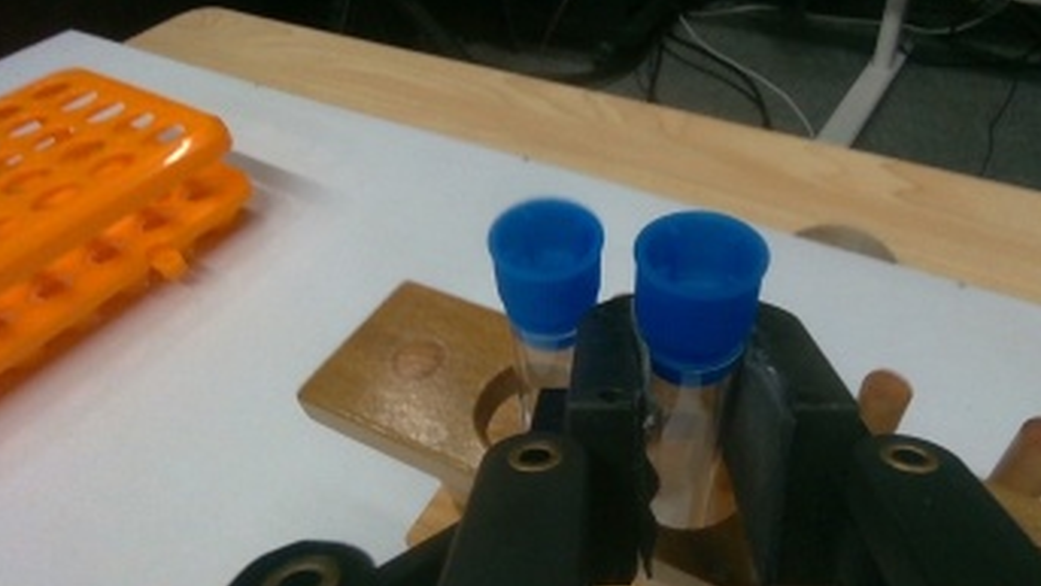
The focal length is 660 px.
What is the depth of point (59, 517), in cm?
21.0
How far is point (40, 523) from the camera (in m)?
0.21
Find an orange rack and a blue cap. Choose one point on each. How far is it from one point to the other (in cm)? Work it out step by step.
Orange rack: pixel (107, 186), depth ≈ 24.8 cm
Blue cap: pixel (702, 253), depth ≈ 7.8 cm
Difference in the image plane ≈ 20.8 cm
Depth difference = 24.8 − 7.8 = 17.0 cm
Distance = √(difference in the image plane² + depth difference²) = √(20.8² + 17.0²) = 26.9 cm
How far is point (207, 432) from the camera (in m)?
0.23
